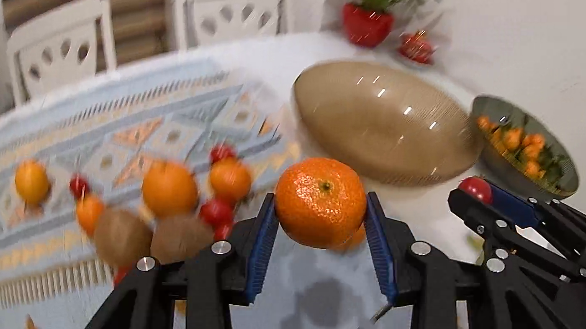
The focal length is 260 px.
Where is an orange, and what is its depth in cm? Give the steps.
Pixel: (320, 197)
Edges: (275, 203), (366, 203)
Span in the image = 366 - 275 = 91 px
Physical span ≈ 4.1 cm
Distance = focal length * physical span / span in the image = 260 * 4.1 / 91 = 11.7 cm
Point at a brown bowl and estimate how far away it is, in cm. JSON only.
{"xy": [376, 118], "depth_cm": 41.5}
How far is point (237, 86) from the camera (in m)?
0.400
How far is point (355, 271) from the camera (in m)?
0.207
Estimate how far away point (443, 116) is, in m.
0.384
